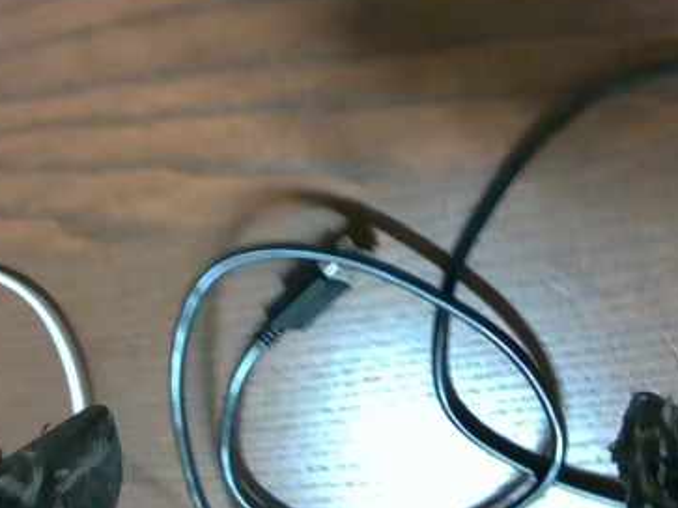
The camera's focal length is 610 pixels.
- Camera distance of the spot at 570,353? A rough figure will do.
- Somewhere near 17 cm.
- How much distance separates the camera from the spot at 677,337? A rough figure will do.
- It's 16 cm away.
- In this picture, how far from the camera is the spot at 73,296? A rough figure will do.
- Approximately 20 cm.
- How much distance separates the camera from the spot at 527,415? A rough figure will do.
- It's about 17 cm away.
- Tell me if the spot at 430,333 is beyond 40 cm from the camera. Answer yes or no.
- no
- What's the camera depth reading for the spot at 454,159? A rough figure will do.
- 17 cm.
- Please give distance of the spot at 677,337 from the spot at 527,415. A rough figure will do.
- It's about 5 cm.
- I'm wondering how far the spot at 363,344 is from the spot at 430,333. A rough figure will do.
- About 2 cm.
